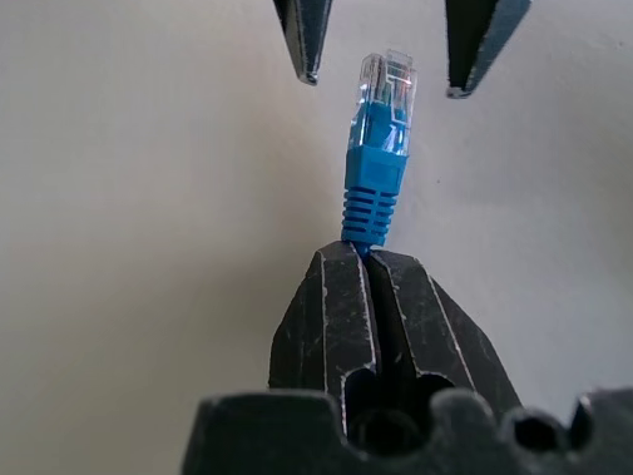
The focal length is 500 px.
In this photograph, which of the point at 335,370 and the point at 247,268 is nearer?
the point at 335,370

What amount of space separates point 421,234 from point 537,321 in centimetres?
3.0

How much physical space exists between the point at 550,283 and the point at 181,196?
8.3cm

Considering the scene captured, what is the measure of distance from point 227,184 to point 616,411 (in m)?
0.082

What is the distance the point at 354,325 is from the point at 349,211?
41mm

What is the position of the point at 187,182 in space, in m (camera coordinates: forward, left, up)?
(0.110, 0.028, 0.012)

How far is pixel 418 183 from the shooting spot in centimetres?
11.2

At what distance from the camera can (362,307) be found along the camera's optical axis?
0.250 ft

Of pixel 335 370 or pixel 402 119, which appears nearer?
pixel 335 370

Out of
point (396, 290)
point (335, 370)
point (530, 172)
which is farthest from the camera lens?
point (530, 172)

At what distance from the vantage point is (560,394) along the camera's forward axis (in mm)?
98

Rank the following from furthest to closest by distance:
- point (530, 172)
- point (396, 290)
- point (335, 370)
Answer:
point (530, 172) → point (396, 290) → point (335, 370)

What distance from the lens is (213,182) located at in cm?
11.0

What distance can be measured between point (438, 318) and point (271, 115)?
0.066 metres

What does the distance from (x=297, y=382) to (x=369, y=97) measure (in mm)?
67

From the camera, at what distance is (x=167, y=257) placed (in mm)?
101

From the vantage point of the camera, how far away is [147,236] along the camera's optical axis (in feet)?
0.341

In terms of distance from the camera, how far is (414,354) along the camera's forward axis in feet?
0.210

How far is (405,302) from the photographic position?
79mm

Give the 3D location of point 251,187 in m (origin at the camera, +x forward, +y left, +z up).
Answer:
(0.108, 0.014, 0.011)

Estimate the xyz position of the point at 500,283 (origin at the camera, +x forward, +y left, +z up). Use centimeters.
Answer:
(10.5, -3.9, -1.0)

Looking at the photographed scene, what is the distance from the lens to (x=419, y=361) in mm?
63

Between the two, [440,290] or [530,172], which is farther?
[530,172]
